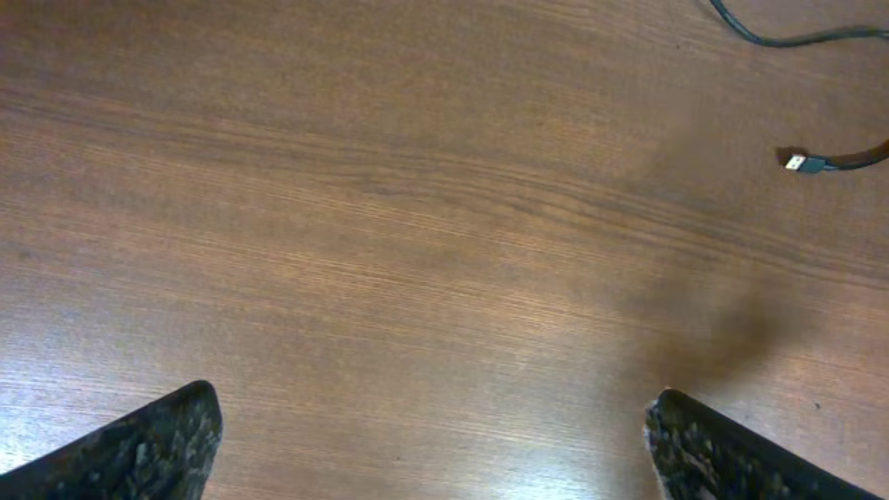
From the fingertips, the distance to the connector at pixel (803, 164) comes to 444 millimetres.
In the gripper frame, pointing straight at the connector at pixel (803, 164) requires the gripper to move down.
